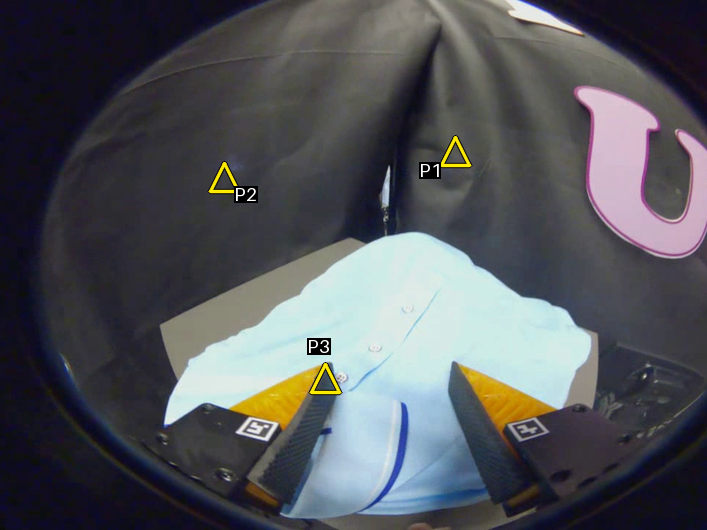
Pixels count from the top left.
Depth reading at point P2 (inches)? 8.5 inches or so.
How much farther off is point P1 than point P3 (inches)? My estimate is 8.5 inches.
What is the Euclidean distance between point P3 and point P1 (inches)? Best guess: 16.2 inches.
